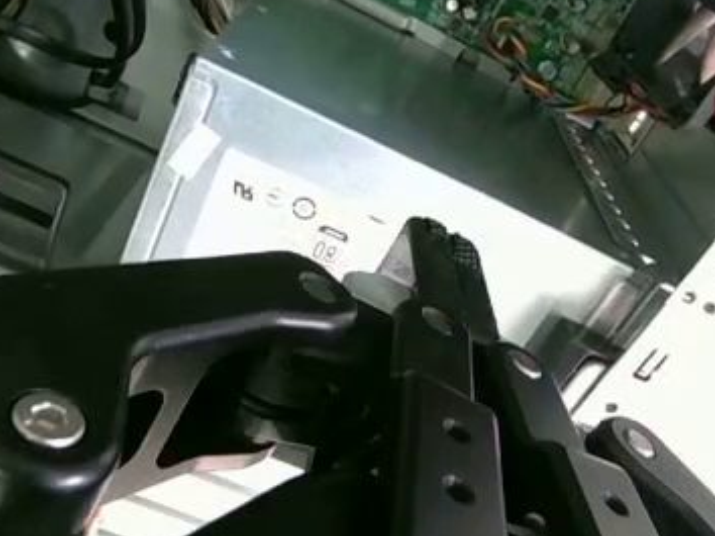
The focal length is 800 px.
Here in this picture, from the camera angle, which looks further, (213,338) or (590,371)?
(590,371)

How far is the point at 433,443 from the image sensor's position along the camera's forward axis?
0.09 meters

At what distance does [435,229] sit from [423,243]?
10mm

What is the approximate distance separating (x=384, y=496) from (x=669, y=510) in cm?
4.4

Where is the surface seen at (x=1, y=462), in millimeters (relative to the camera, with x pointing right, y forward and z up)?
(-30, 67, -16)

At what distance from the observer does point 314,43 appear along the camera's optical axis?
0.26 m

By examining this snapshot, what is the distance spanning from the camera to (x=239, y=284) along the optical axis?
0.351 feet

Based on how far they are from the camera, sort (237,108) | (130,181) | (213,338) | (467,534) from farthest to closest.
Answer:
1. (130,181)
2. (237,108)
3. (213,338)
4. (467,534)

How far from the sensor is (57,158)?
333mm

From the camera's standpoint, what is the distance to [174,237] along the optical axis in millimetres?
227

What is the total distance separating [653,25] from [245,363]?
0.21m

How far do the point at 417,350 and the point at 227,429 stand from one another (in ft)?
0.09

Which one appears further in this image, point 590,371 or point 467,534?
point 590,371

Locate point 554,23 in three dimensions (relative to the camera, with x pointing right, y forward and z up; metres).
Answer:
(0.080, 0.329, 0.099)

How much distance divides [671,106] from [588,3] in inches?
4.79

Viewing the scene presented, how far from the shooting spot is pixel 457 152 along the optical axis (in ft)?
0.78

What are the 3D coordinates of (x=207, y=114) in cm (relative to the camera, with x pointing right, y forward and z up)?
(-3.9, 20.9, 3.9)

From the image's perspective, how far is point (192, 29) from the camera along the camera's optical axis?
0.35m

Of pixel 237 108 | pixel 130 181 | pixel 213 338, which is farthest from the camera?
pixel 130 181

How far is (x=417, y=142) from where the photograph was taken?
0.23 meters

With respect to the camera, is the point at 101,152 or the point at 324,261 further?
the point at 101,152

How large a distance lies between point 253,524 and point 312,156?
0.480 feet

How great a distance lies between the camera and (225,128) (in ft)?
0.69
